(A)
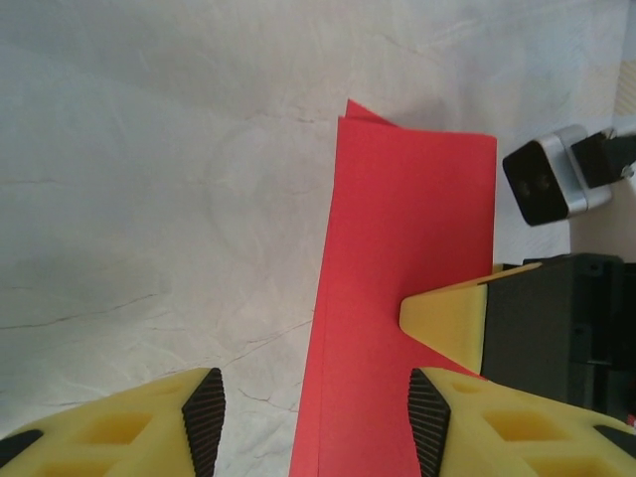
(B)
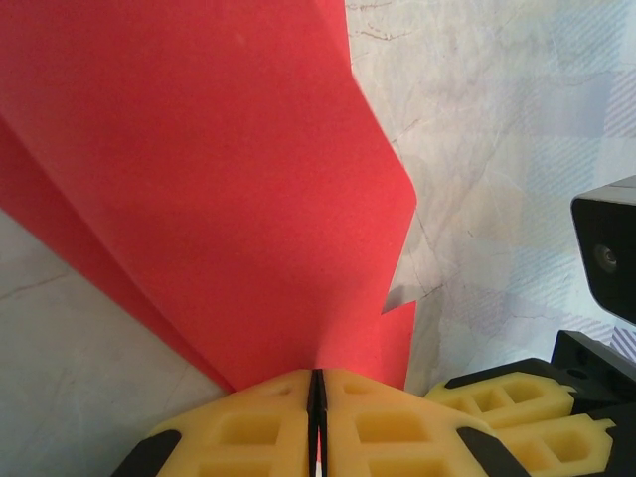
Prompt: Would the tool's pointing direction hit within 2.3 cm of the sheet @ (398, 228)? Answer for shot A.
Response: no

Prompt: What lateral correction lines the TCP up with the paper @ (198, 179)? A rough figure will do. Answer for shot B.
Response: 2 cm to the left

